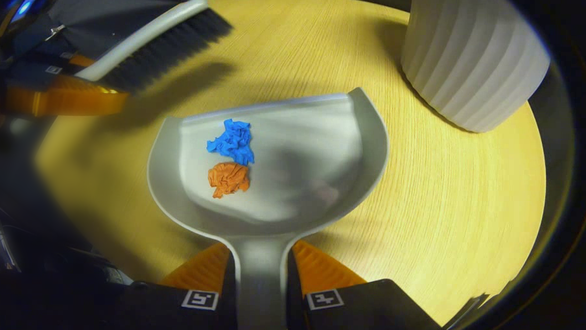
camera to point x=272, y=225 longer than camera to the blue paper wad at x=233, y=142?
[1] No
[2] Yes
1
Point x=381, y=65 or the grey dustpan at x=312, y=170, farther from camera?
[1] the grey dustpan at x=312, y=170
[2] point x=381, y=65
2
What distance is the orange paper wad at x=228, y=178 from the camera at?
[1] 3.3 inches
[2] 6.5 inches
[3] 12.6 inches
2
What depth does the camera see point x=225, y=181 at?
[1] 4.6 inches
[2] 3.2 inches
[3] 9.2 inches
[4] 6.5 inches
4
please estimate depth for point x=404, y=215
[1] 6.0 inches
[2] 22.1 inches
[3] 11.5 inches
1
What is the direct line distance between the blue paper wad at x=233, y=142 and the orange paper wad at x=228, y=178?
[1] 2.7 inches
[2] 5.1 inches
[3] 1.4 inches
3
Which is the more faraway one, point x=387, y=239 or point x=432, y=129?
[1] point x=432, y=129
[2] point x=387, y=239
1
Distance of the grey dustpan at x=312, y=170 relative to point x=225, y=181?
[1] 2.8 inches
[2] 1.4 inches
1
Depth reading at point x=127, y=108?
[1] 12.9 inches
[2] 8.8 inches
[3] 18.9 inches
2
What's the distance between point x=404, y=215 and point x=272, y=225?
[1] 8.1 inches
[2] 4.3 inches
2
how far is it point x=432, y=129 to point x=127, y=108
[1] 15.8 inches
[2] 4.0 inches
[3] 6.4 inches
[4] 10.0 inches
1
